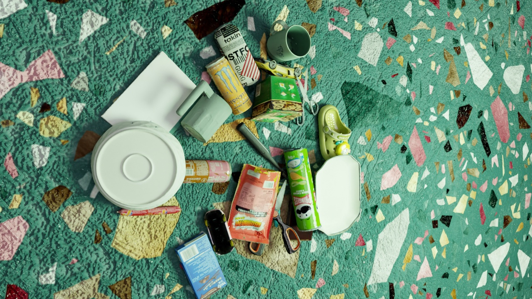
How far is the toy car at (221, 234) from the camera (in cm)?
98.9
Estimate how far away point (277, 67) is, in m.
1.02
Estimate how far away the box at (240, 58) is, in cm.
99.5
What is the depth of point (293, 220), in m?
1.14
